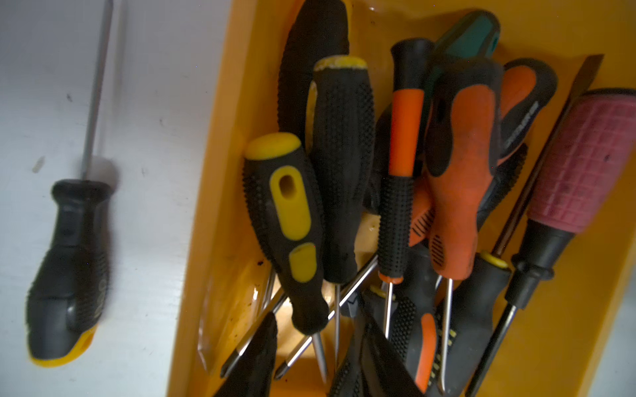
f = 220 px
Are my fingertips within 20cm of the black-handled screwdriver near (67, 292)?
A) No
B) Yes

B)

